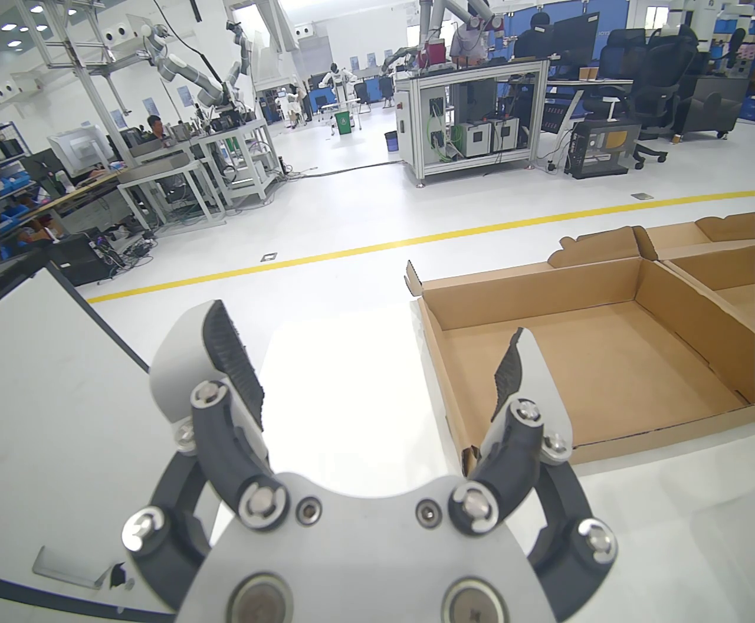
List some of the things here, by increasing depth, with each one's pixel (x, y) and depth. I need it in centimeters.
1. open brown cardboard box: [639, 356], 32.0 cm
2. black computer monitor: [573, 39], 209.2 cm
3. black computer tower: [77, 257], 231.3 cm
4. black computer tower: [596, 147], 234.4 cm
5. white metal workbench: [210, 220], 310.0 cm
6. blue trash bin: [391, 137], 412.9 cm
7. green trash bin: [342, 118], 556.7 cm
8. black office chair: [386, 83], 579.5 cm
9. black office chair: [360, 88], 584.1 cm

